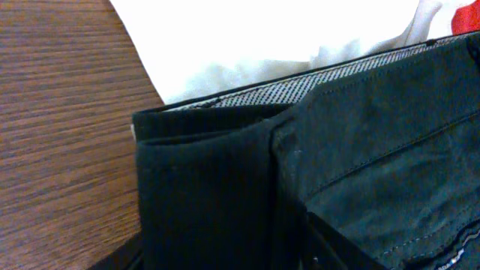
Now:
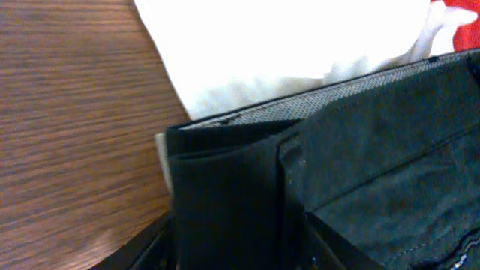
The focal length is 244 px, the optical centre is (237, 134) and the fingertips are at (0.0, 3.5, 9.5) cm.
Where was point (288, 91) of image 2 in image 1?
[271, 76]
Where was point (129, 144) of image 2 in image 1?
[98, 133]
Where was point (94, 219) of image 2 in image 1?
[54, 216]
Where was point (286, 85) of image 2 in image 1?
[268, 70]
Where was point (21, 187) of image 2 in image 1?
out of view
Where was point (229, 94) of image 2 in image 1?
[208, 81]
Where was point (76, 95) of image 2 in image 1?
[34, 80]
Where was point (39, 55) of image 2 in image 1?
out of view
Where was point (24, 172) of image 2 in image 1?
out of view
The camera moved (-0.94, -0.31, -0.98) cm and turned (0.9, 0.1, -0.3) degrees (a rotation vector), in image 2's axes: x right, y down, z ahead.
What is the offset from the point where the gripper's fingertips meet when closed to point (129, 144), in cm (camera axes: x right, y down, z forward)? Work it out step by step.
Match in image 1: (98, 133)
Lens distortion: small
Without the rotation = (98, 133) rotated by (-0.9, -0.1, 0.3) degrees = (97, 136)
Parallax in x = 97 - 129 = -32 px
Pixels from centre = 97 - 237 = -140 px
Depth = (focal length · move right - pixels from centre · move ahead) / parallax = (244 · (-0.94) - (-140) · (-0.98)) / (-32) = (-229.36 - 137.2) / (-32) = -366.56 / (-32) = 11.5 cm
Right of the camera = (x - centre x) · depth / focal length = (129 - 237) · 11.5 / 244 = -5.1 cm
Down from the camera = (y - centre y) · depth / focal length = (144 - 134) · 11.5 / 244 = 0.5 cm
From the fingertips = (right, down, depth) - fingertips = (-5.1, 0.5, 11.5) - (0.0, 3.5, 9.5) = (-5.1, -3.0, 2.0) cm
Between the fingers? no
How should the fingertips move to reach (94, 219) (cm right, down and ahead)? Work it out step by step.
Match in image 1: (54, 216)
Lens distortion: small
Without the rotation = (54, 216) rotated by (-0.9, -0.1, 0.3) degrees = (52, 219)
Parallax in x = 52 - 94 = -42 px
Pixels from centre = 52 - 237 = -185 px
Depth = (focal length · move right - pixels from centre · move ahead) / parallax = (244 · (-0.94) - (-185) · (-0.98)) / (-42) = (-229.36 - 181.3) / (-42) = -410.66 / (-42) = 9.8 cm
Right of the camera = (x - centre x) · depth / focal length = (94 - 237) · 9.8 / 244 = -5.7 cm
Down from the camera = (y - centre y) · depth / focal length = (219 - 134) · 9.8 / 244 = 3.4 cm
From the fingertips = (right, down, depth) - fingertips = (-5.7, 3.4, 9.8) - (0.0, 3.5, 9.5) = (-5.7, -0.1, 0.3) cm
Between the fingers? no
